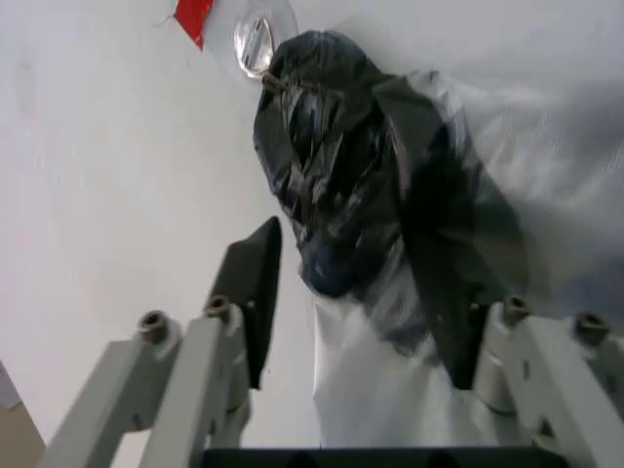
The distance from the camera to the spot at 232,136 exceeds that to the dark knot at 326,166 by 73 millimeters.
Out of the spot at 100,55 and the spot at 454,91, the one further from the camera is the spot at 100,55.
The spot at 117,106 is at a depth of 242 millimeters.
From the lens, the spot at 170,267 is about 254 millimeters away.
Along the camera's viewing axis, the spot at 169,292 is 262 millimeters out.
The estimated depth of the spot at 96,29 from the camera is 235 millimeters.
